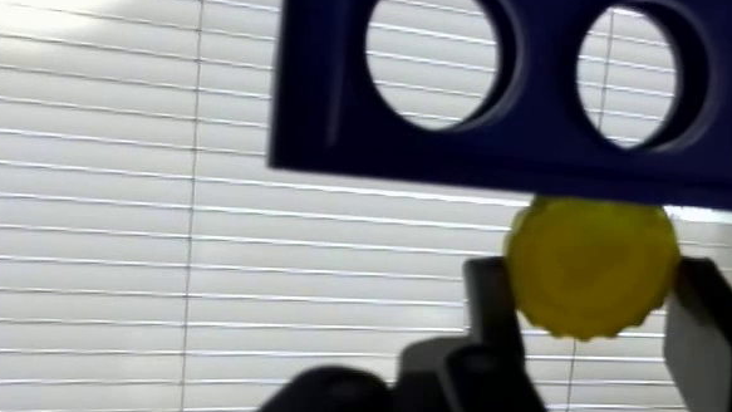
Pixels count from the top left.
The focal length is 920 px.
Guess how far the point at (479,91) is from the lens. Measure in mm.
Close to 730 mm.

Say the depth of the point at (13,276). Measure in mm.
Roughly 649 mm.

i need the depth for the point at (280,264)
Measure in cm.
That's 70.0 cm.

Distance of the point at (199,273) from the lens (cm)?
About 68.4 cm.

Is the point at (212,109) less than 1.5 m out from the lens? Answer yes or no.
Yes.

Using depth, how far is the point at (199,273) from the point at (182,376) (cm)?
Roughly 7.7 cm.

